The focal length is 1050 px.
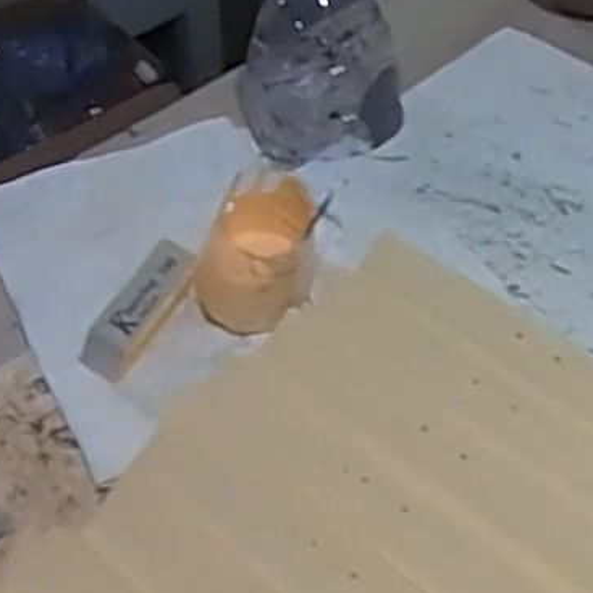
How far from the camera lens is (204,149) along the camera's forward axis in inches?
23.77

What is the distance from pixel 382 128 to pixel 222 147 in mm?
113

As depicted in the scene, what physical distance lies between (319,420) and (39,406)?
199 mm

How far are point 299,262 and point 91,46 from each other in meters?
1.121

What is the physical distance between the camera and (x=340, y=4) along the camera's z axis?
0.640 metres

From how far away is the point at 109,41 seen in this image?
1524mm

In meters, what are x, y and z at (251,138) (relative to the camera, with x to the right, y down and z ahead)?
(-0.029, -0.101, 0.667)

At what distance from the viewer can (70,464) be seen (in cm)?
49.5

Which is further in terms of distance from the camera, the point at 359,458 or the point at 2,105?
the point at 2,105

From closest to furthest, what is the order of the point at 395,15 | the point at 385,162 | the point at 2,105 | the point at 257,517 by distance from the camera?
the point at 257,517
the point at 385,162
the point at 395,15
the point at 2,105

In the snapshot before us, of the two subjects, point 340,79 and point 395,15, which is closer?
point 340,79

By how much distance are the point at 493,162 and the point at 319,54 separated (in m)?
0.124

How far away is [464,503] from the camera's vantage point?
0.356 meters

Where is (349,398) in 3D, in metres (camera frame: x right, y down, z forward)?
(0.019, 0.036, 0.380)

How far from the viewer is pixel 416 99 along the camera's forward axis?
67.7 centimetres

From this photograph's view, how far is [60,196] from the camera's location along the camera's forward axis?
0.606 m

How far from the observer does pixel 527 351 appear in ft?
1.310

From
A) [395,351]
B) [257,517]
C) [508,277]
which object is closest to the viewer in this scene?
[257,517]

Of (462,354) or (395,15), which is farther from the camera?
(395,15)

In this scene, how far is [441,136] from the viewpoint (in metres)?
0.656

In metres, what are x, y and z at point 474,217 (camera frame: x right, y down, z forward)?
(0.102, -0.046, 0.612)

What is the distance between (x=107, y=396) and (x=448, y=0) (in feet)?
1.560

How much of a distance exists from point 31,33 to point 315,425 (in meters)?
1.272
